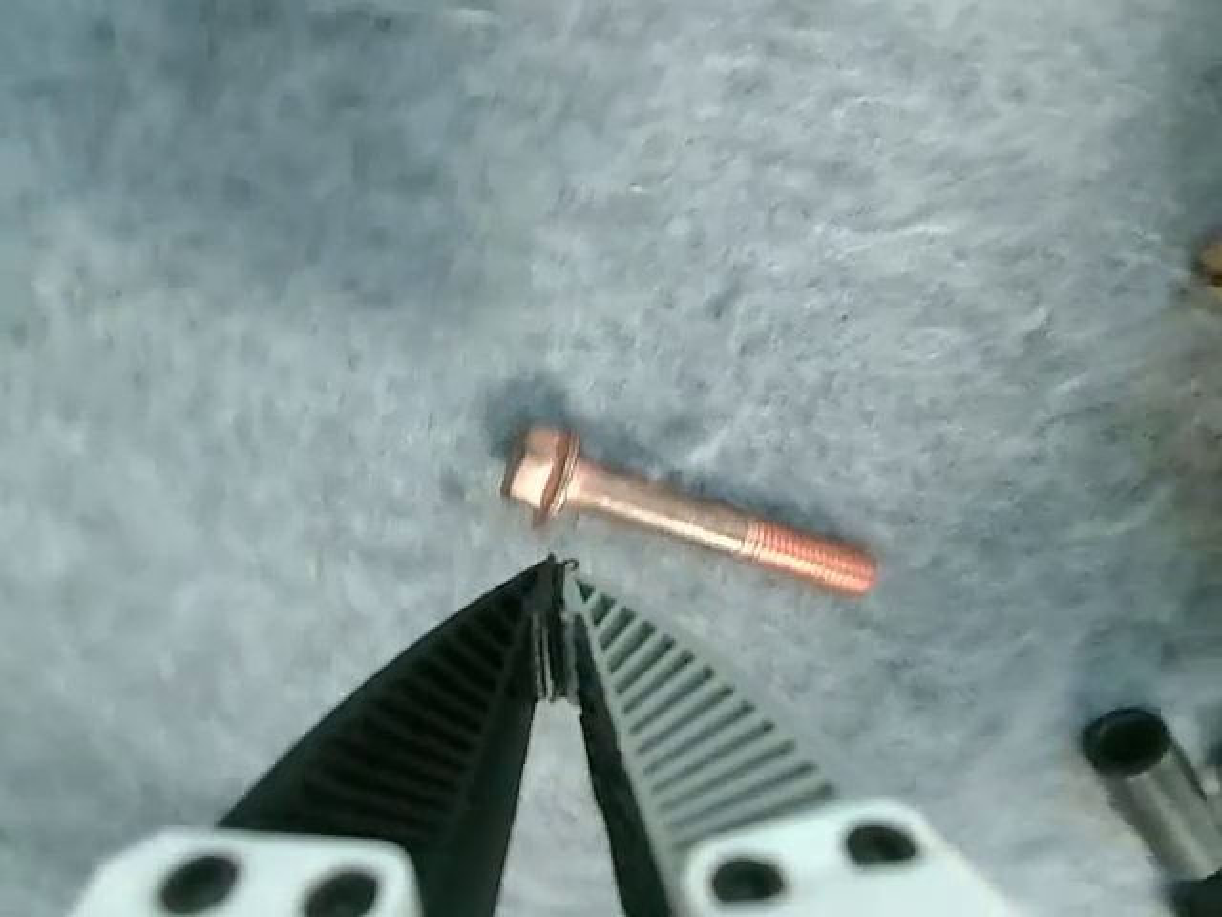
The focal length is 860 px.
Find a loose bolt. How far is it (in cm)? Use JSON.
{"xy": [678, 512], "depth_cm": 17.0}
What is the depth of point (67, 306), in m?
0.16
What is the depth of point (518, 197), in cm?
15.5
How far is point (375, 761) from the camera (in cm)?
9.0
